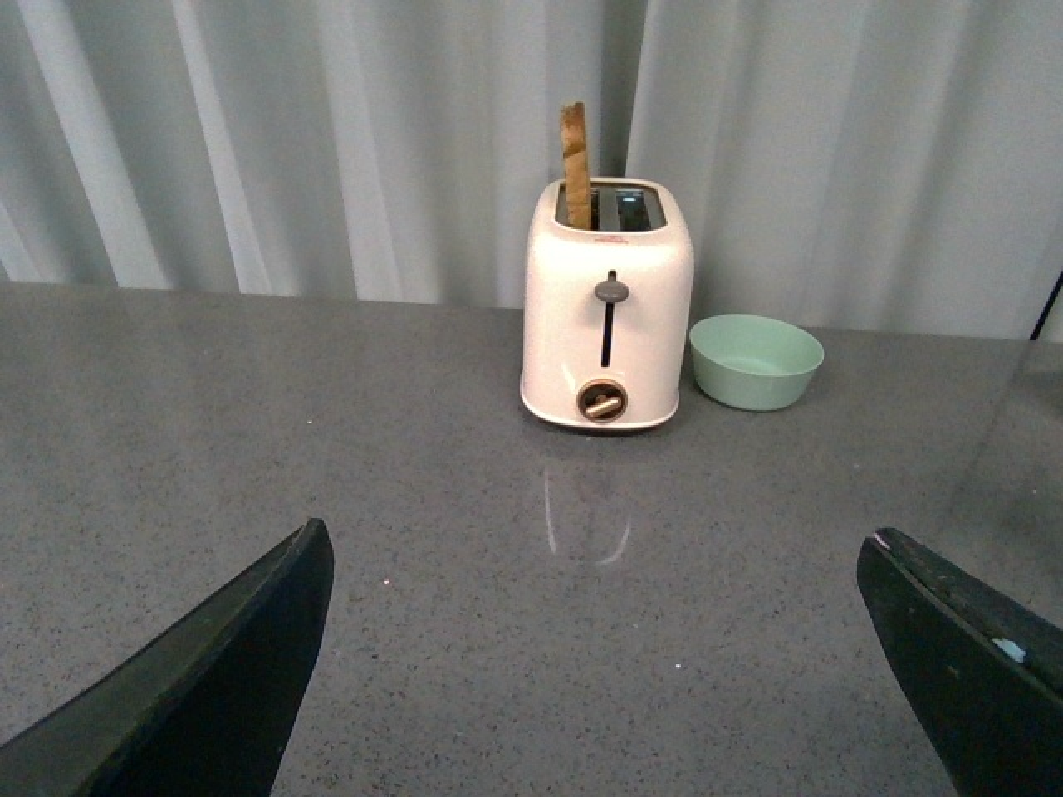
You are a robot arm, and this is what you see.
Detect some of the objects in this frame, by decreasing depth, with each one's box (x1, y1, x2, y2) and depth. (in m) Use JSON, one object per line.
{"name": "green bowl", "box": [689, 314, 824, 412], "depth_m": 0.662}
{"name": "gray curtain", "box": [0, 0, 1063, 337], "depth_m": 0.656}
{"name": "bread slice", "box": [560, 101, 591, 231], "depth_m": 0.509}
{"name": "white toaster", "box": [522, 178, 693, 432], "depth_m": 0.480}

